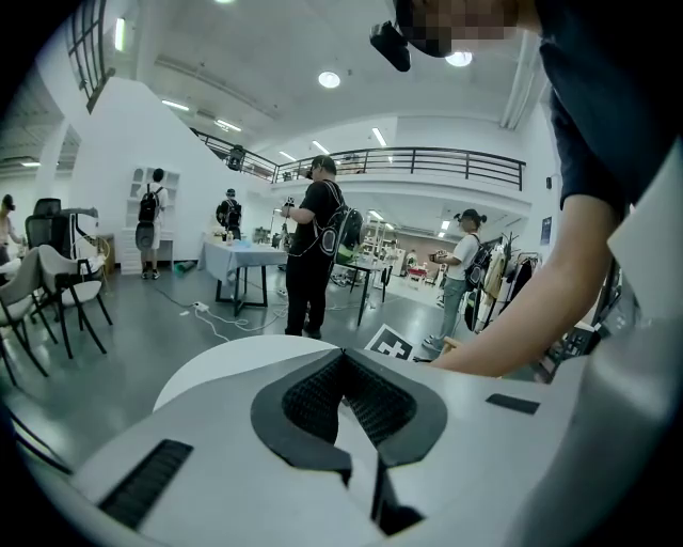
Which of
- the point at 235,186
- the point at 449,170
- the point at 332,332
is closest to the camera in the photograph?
the point at 332,332

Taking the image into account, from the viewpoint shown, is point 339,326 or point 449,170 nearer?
point 339,326

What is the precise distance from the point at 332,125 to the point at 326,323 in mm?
7002

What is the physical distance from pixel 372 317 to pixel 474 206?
3.61 metres

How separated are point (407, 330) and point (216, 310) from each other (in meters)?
2.65

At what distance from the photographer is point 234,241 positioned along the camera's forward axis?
5.593 feet

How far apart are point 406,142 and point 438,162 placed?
119.4 centimetres

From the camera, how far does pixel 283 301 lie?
2366 mm

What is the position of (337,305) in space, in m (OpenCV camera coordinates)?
(-0.062, 0.640, 2.803)

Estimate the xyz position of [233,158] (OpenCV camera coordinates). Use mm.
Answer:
(-3923, -4000, 4566)

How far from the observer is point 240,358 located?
0.35 m

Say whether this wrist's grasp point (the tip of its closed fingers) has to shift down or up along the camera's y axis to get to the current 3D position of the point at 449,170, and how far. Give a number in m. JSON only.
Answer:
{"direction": "up", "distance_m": 2.502}

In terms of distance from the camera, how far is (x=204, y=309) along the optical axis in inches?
61.21

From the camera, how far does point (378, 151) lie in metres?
4.08

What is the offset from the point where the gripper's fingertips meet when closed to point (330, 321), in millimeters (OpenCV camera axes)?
(-161, 678, 2083)

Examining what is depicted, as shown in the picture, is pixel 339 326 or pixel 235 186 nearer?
pixel 339 326

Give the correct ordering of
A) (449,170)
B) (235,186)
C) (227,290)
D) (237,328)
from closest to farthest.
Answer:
(237,328)
(227,290)
(449,170)
(235,186)

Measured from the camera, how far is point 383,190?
398.7cm

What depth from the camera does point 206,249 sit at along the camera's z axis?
1.56 meters

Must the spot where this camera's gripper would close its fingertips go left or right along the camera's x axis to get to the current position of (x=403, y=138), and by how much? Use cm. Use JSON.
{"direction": "right", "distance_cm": 181.4}

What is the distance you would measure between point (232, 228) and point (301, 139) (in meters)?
6.17

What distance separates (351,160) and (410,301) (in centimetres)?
476.1

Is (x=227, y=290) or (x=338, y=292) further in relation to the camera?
(x=338, y=292)

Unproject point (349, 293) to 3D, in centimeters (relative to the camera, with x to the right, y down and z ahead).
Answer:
(18.3, 54.7, 356.5)

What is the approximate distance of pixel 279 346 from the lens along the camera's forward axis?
1.435 feet

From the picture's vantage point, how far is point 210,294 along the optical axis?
1.98m

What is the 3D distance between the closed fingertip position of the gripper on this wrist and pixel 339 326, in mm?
2123
